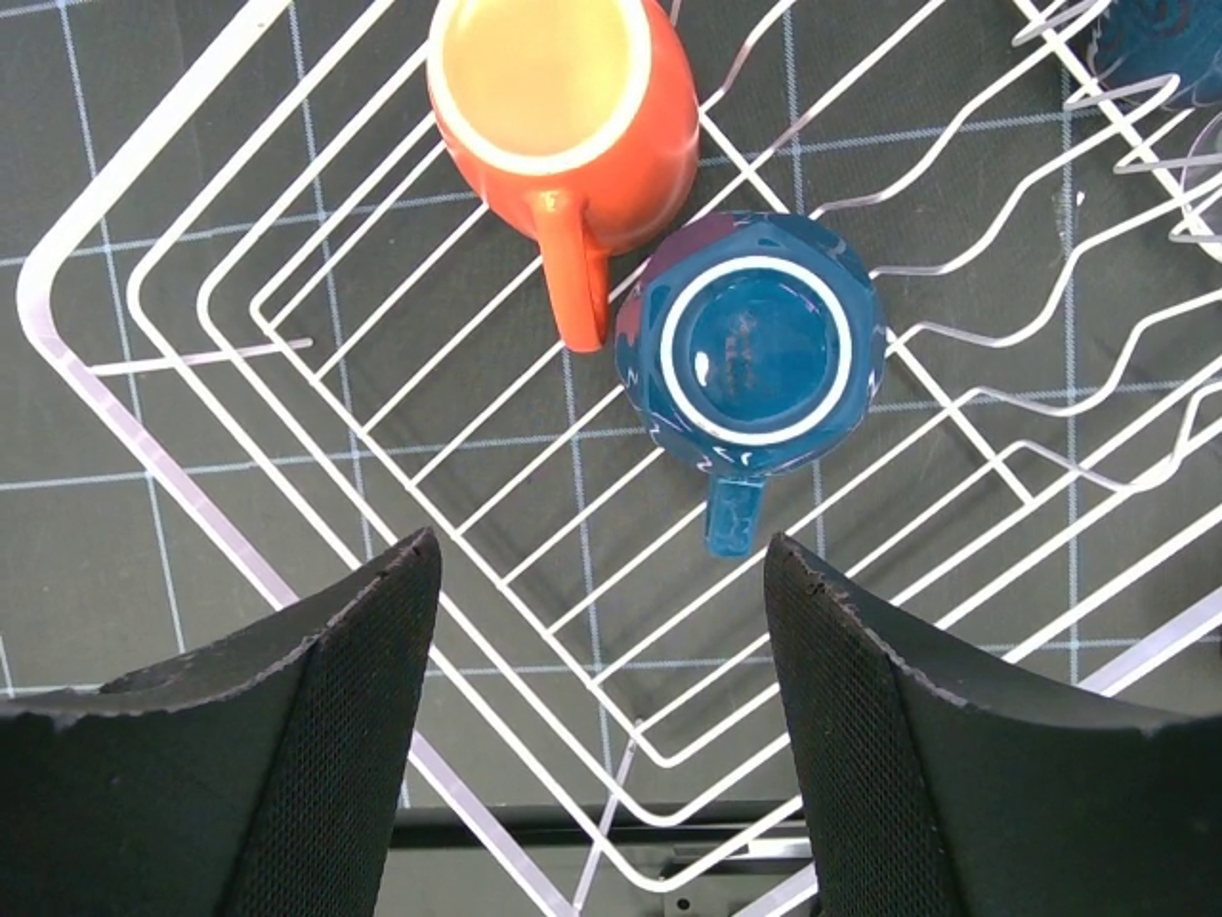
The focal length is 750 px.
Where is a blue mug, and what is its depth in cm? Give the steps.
Position in the image: (749, 325)
Opposite edges: (689, 224), (813, 459)
Apparent size = √((813 - 689)² + (459 - 224)²) = 266 px
Physical size ≈ 7.2 cm
Depth = focal length · physical size / apparent size = 750 · 7.2 / 266 = 20.3 cm
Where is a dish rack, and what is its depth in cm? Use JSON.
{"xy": [1037, 472], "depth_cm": 31.0}
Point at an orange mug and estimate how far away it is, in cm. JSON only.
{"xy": [566, 109], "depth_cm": 18.9}
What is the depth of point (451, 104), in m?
0.191
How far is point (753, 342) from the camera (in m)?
0.188
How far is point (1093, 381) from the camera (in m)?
0.302
